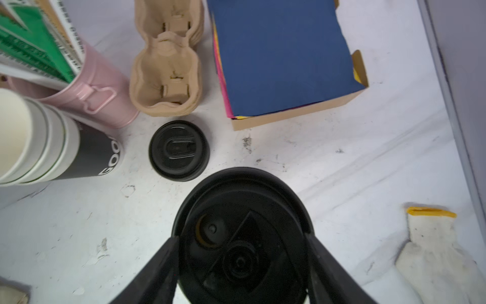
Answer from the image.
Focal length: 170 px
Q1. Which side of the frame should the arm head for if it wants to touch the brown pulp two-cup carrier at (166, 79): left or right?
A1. Left.

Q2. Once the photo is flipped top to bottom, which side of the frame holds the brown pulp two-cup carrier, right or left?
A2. Left.

